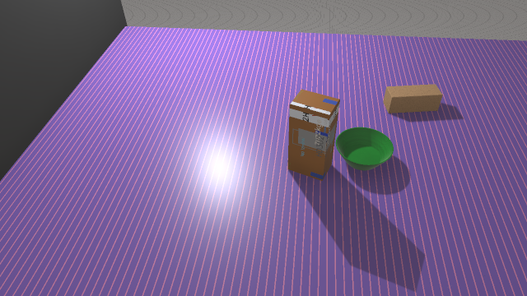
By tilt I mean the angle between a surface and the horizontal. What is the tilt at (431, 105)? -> 90 degrees.
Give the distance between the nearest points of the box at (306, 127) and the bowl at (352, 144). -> 0.7cm.
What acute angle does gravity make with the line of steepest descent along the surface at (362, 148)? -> 89 degrees.
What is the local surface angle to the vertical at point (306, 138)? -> 0 degrees.
